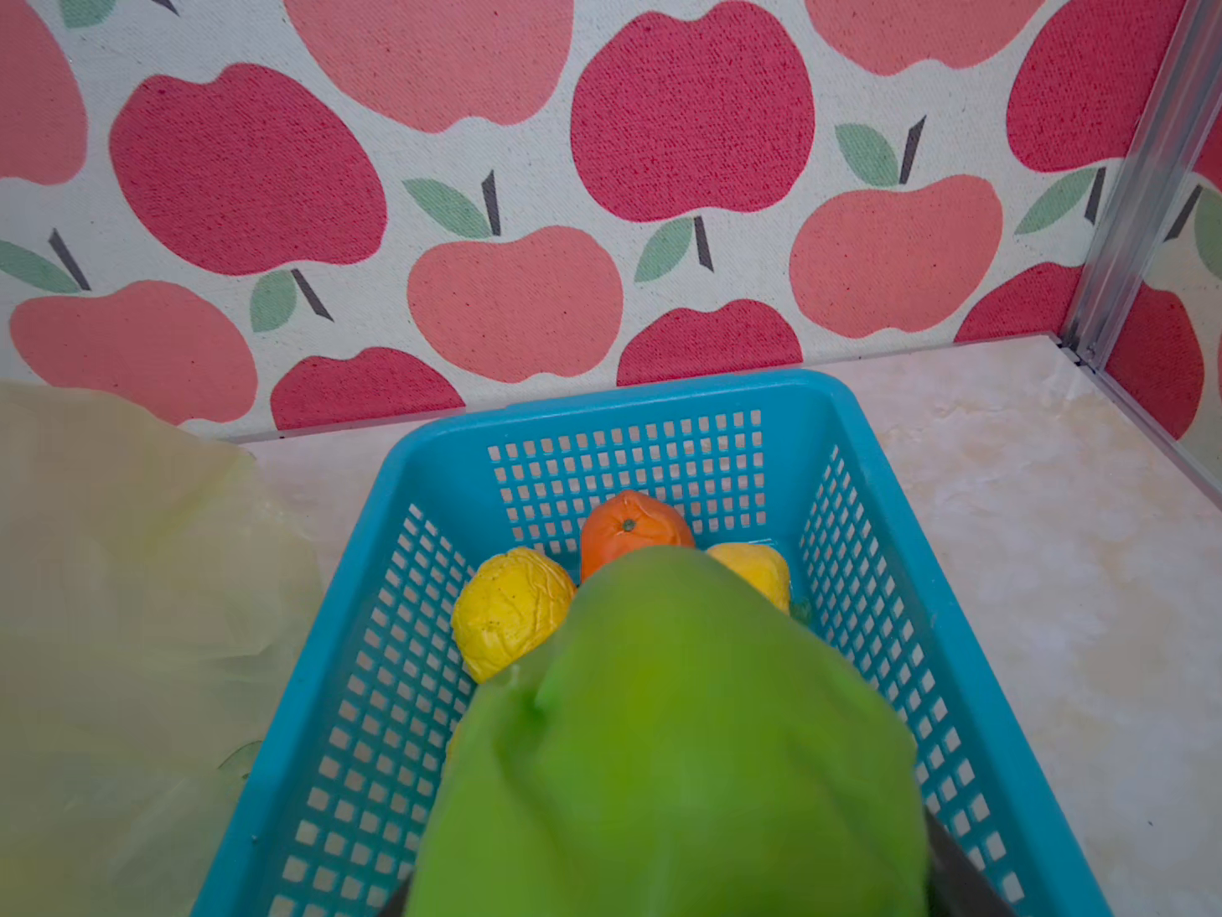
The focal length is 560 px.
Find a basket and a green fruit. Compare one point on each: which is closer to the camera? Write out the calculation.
Basket: pixel (756, 452), depth ≈ 34.5 cm
Green fruit: pixel (649, 829), depth ≈ 5.5 cm
Compare the depths: 5.5 < 34.5
Closer to the camera: green fruit
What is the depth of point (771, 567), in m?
0.284
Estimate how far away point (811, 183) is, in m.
0.461
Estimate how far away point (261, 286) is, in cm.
47.2
